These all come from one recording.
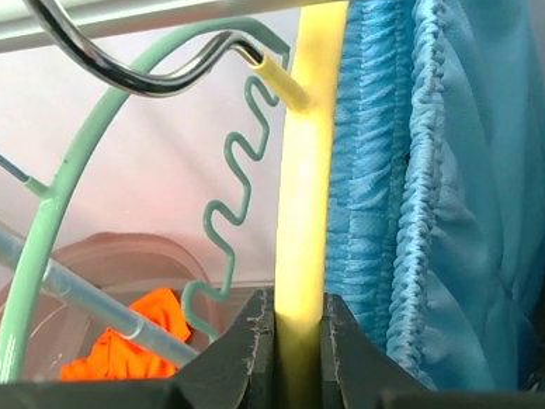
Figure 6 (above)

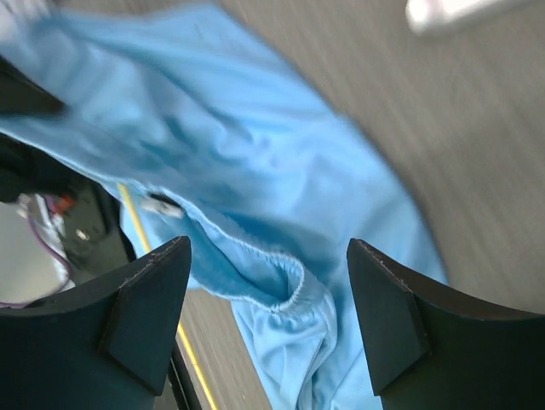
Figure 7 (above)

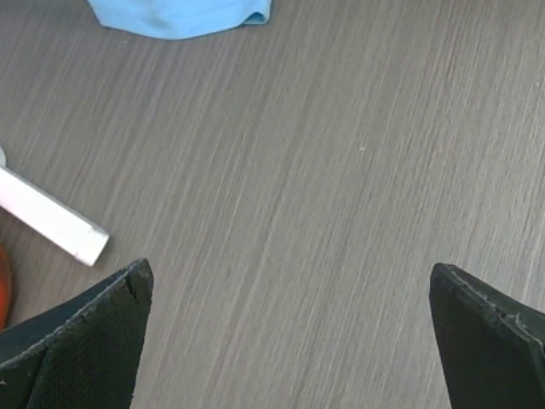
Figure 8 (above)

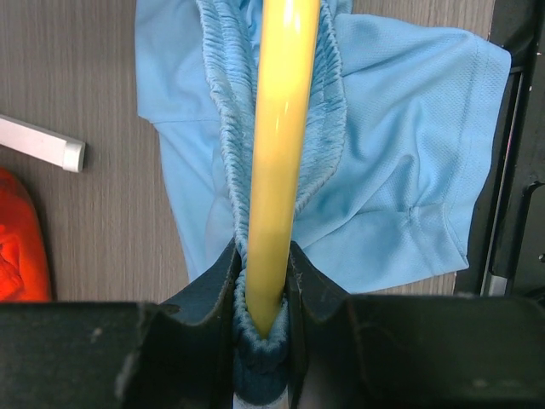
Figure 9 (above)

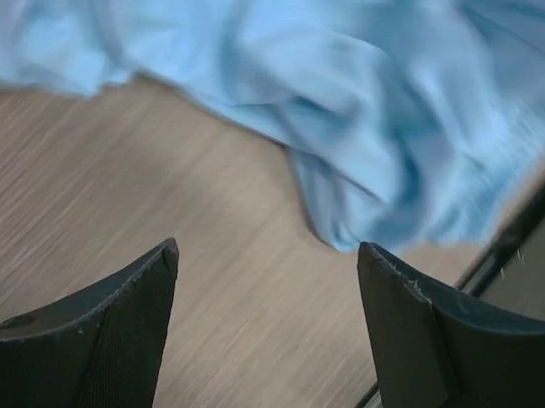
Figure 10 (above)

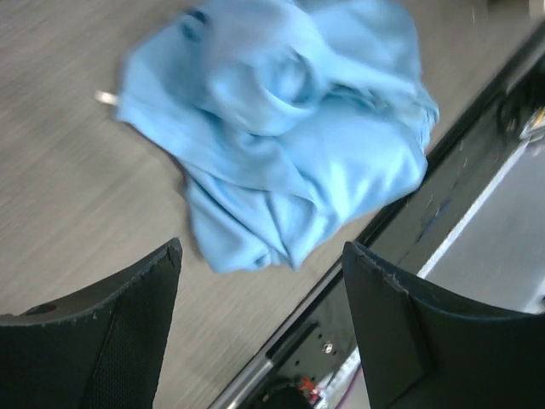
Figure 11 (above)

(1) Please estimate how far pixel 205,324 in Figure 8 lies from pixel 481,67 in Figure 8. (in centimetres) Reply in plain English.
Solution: From pixel 205,324 in Figure 8 to pixel 481,67 in Figure 8 it is 30.1 centimetres.
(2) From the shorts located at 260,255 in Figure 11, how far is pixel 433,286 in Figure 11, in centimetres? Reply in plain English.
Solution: The direct distance between the shorts located at 260,255 in Figure 11 and pixel 433,286 in Figure 11 works out to 20.5 centimetres.
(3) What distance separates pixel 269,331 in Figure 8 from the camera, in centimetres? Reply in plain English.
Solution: From the look of it, pixel 269,331 in Figure 8 is 40.4 centimetres from the camera.
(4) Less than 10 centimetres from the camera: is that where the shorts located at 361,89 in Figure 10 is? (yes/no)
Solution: No.
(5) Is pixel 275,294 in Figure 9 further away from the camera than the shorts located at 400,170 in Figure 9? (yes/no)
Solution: No.
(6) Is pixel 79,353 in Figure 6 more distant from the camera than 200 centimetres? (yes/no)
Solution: No.
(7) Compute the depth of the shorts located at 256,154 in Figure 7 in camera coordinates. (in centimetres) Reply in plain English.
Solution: The distance from the camera to the shorts located at 256,154 in Figure 7 is 30.2 centimetres.
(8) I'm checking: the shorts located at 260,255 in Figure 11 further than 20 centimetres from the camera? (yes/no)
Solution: Yes.
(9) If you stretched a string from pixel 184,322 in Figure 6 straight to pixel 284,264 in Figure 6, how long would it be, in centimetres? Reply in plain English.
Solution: The 3D distance between pixel 184,322 in Figure 6 and pixel 284,264 in Figure 6 comes to 67.2 centimetres.
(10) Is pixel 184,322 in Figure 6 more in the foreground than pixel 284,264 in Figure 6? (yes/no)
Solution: No.
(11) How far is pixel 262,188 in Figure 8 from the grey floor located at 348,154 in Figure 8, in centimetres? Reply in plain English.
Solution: The real-world distance between pixel 262,188 in Figure 8 and the grey floor located at 348,154 in Figure 8 is approximately 7.6 centimetres.
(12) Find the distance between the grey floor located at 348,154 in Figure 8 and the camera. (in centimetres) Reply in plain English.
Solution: The grey floor located at 348,154 in Figure 8 has a depth from the camera of 42.3 centimetres.
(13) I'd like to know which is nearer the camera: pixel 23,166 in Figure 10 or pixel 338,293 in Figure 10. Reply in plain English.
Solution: Between pixel 23,166 in Figure 10 and pixel 338,293 in Figure 10, the lens is nearest to pixel 23,166 in Figure 10.
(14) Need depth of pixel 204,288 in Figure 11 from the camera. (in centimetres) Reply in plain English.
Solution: The camera depth at pixel 204,288 in Figure 11 is 31.6 centimetres.
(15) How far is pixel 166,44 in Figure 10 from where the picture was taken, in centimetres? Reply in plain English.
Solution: The distance from the camera to pixel 166,44 in Figure 10 is 25.7 centimetres.
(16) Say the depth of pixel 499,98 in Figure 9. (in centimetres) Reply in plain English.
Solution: The camera depth at pixel 499,98 in Figure 9 is 22.8 centimetres.
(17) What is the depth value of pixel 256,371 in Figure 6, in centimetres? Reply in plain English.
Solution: The distance between the lens and pixel 256,371 in Figure 6 is 8.9 centimetres.
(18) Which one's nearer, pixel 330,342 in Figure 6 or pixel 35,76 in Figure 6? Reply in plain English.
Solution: Of pixel 330,342 in Figure 6 and pixel 35,76 in Figure 6, the lower depth value goes to pixel 330,342 in Figure 6.
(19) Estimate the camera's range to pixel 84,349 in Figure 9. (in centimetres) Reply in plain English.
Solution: Along the camera's viewing axis, pixel 84,349 in Figure 9 is 3.1 centimetres out.
